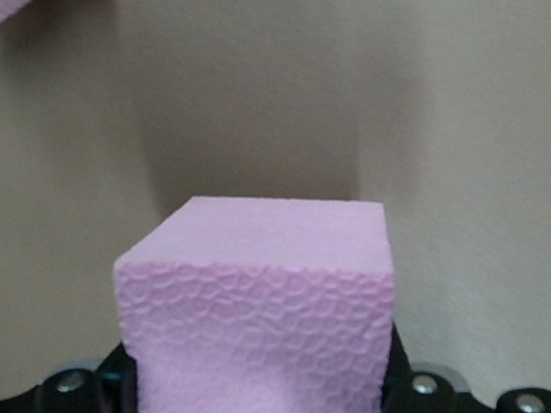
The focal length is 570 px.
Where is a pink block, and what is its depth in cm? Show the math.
Position in the image: (257, 299)
Edges: (124, 340), (390, 340)
Size in pixels = 390 − 124 = 266 px
Real size ≈ 5.6 cm
Depth = focal length × real size / size in pixels = 570 × 5.6 / 266 = 12.0 cm
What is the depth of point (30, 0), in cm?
20.0
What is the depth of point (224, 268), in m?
0.11
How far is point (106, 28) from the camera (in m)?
0.20
